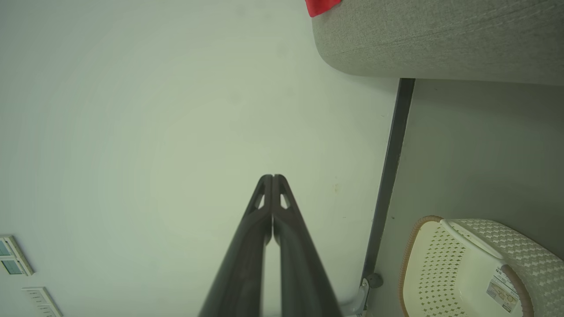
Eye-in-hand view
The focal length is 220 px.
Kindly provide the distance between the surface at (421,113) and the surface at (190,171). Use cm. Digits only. 68.1
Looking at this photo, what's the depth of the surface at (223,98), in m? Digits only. 0.564
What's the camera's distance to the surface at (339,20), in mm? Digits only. 308
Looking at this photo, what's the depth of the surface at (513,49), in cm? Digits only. 14.0
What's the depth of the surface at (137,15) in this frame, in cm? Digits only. 45.8
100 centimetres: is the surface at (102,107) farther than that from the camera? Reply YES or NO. NO
